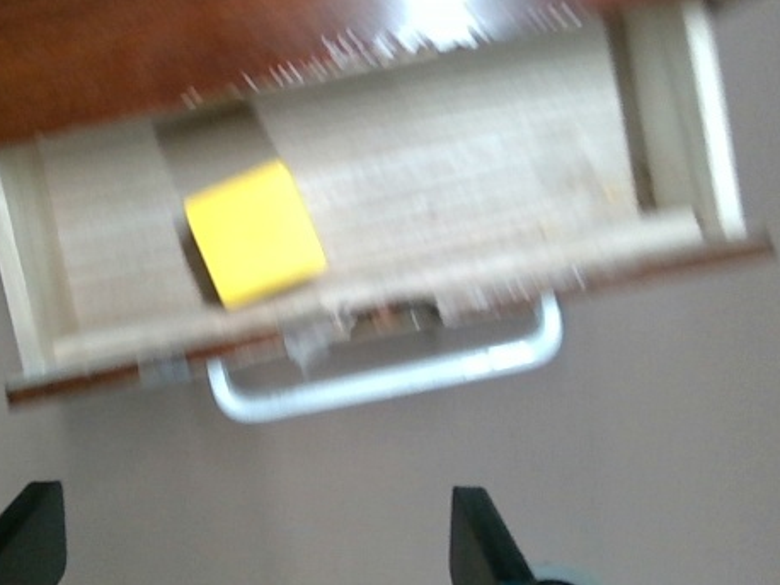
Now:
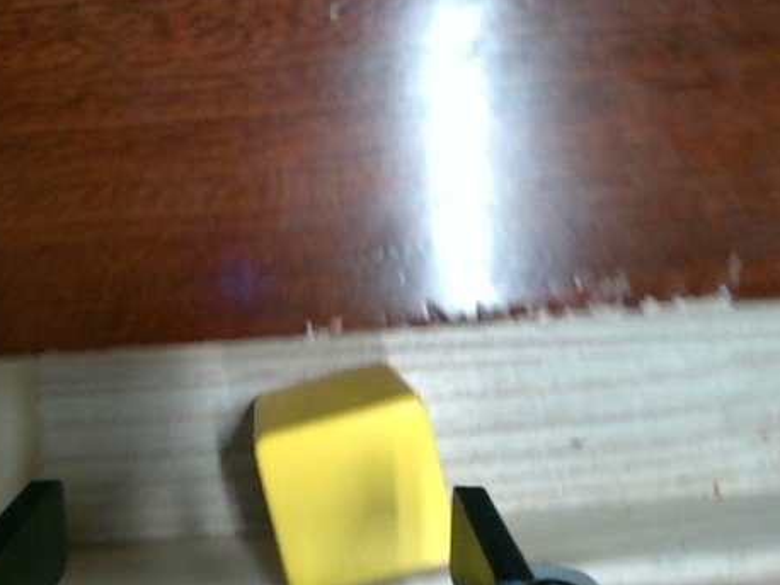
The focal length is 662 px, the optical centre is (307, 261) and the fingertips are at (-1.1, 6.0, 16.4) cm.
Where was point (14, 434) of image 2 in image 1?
[43, 249]
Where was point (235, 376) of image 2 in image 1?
[182, 188]
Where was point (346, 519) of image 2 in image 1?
[249, 244]
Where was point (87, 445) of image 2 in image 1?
[94, 257]
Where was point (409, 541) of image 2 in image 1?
[294, 255]
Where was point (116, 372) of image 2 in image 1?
[104, 201]
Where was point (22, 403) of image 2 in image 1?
[46, 228]
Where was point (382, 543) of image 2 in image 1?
[275, 257]
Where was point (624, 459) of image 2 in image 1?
[470, 222]
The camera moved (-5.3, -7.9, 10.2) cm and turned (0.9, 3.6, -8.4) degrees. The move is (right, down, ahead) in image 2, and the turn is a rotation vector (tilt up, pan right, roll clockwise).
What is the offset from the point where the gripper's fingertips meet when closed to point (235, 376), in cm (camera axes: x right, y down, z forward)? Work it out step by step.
Match in image 1: (182, 188)
Lens distortion: small
Without the rotation = (182, 188) rotated by (-0.9, -3.6, 8.4) degrees = (150, 177)
Parallax in y = 177 - 376 = -199 px
Pixels from centre = 177 - 261 = -84 px
Depth = (focal length * move down - pixels from centre * move ahead) / parallax = (662 * (-7.9) - (-84) * 10.2) / (-199) = (-5229.8 - (-856.8)) / (-199) = -4373 / (-199) = 22.0 cm
Right of the camera = (x - centre x) * depth / focal length = (235 - 307) * 22.0 / 662 = -2.4 cm
Down from the camera = (y - centre y) * depth / focal length = (376 - 261) * 22.0 / 662 = 3.8 cm
From the fingertips = (right, down, depth) - fingertips = (-2.4, 3.8, 22.0) - (-1.1, 6.0, 16.4) = (-1.3, -2.2, 5.6) cm
Between the fingers? no
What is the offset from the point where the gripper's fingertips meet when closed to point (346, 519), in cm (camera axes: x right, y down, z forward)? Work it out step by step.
Match in image 1: (249, 244)
Lens distortion: small
Without the rotation = (249, 244) rotated by (-0.9, -3.6, 8.4) degrees = (209, 243)
Parallax in y = 243 - 519 = -276 px
Pixels from centre = 243 - 261 = -18 px
Depth = (focal length * move down - pixels from centre * move ahead) / parallax = (662 * (-7.9) - (-18) * 10.2) / (-276) = (-5229.8 - (-183.6)) / (-276) = -5046.2 / (-276) = 18.3 cm
Right of the camera = (x - centre x) * depth / focal length = (346 - 307) * 18.3 / 662 = 1.1 cm
Down from the camera = (y - centre y) * depth / focal length = (519 - 261) * 18.3 / 662 = 7.1 cm
From the fingertips = (right, down, depth) - fingertips = (1.1, 7.1, 18.3) - (-1.1, 6.0, 16.4) = (2.2, 1.1, 1.9) cm
Between the fingers? no
